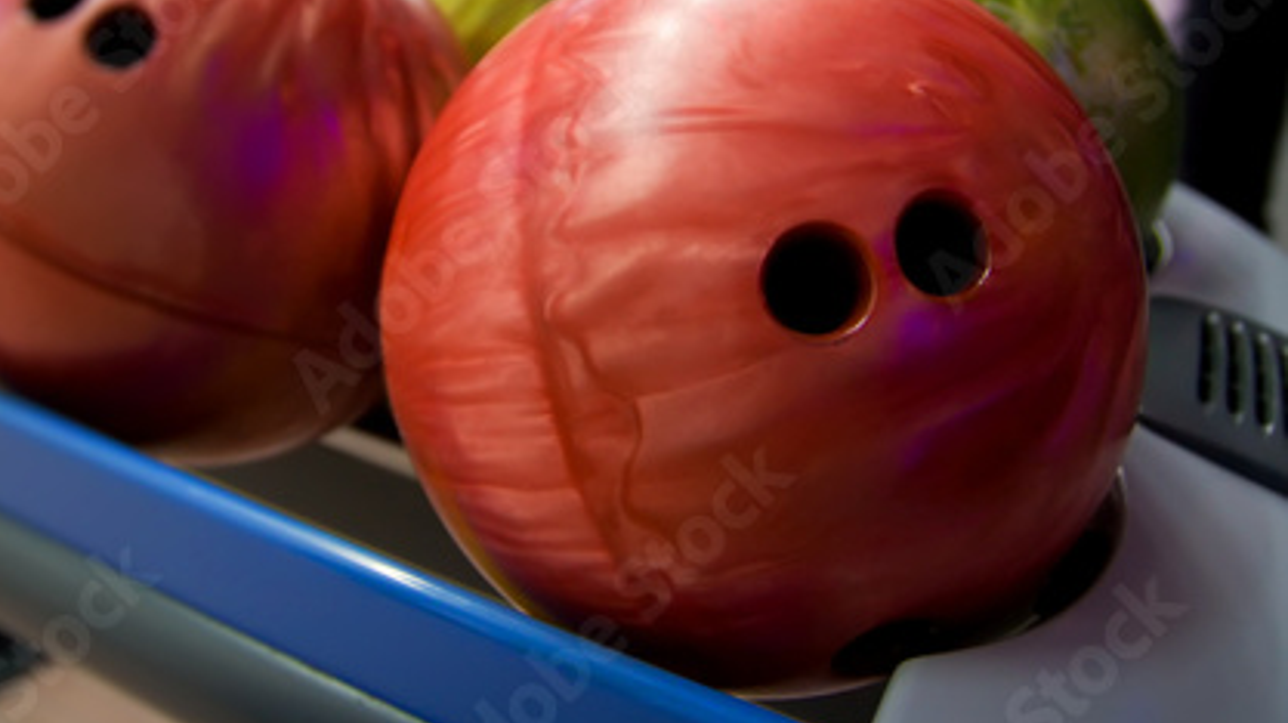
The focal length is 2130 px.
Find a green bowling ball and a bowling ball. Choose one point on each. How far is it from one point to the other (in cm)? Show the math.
Green bowling ball: pixel (1042, 7), depth ≈ 89.7 cm
Bowling ball: pixel (764, 313), depth ≈ 68.1 cm
Difference in the image plane ≈ 18.7 cm
Depth difference = 89.7 - 68.1 = 21.6 cm
Total distance = √(difference in the image plane² + depth difference²) = √(18.7² + 21.6²) = 28.6 cm
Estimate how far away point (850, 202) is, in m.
0.682
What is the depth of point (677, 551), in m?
0.703
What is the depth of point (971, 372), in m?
0.680
